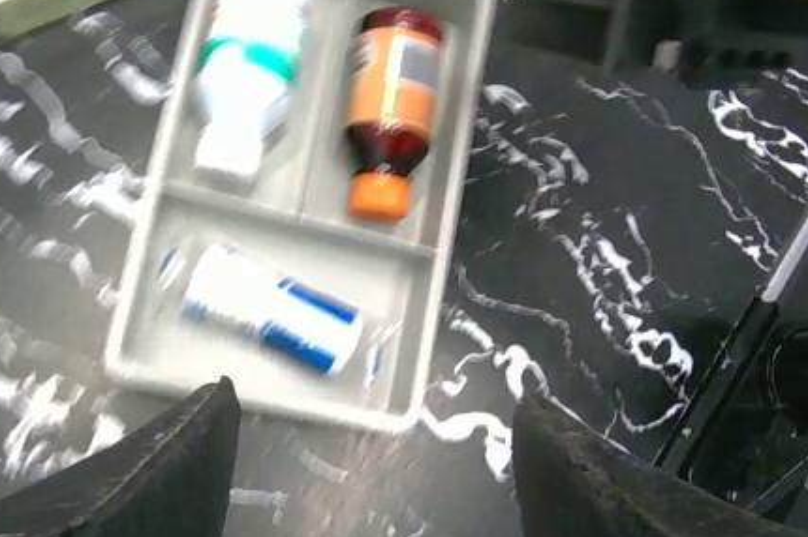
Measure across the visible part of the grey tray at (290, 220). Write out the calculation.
Actual span ~ 14.4 cm
Edges: (156, 134), (458, 202)
Span in the image = sqrt((458 - 156)**2 + (202 - 134)**2) = 310 px
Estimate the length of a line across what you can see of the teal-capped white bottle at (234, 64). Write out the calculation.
Actual span ~ 4.3 cm
Edges: (202, 57), (293, 78)
Span in the image = sqrt((293 - 202)**2 + (78 - 57)**2) = 93 px
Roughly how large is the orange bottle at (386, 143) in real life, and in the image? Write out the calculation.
Actual span ~ 10.3 cm
Edges: (378, 218), (403, 7)
Span in the image = sqrt((403 - 378)**2 + (218 - 7)**2) = 212 px
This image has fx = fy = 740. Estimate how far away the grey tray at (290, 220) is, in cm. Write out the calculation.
Depth = focal length * actual span / span in the image = 740 * 14.4 / 310 = 34.4 cm
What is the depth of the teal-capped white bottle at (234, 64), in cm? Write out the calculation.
Depth = focal length * actual span / span in the image = 740 * 4.3 / 93 = 34.2 cm
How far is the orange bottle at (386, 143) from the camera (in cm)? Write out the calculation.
Depth = focal length * actual span / span in the image = 740 * 10.3 / 212 = 36.0 cm
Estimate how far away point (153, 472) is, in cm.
9.7
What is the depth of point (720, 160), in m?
0.448
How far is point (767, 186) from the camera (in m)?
0.455
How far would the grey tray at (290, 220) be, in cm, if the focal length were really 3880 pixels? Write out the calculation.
Depth = focal length * actual span / span in the image = 3880 * 14.4 / 310 = 180.2 cm
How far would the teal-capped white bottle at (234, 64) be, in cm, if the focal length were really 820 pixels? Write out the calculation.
Depth = focal length * actual span / span in the image = 820 * 4.3 / 93 = 37.9 cm
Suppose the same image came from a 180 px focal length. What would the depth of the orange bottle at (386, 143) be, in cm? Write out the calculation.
Depth = focal length * actual span / span in the image = 180 * 10.3 / 212 = 8.7 cm
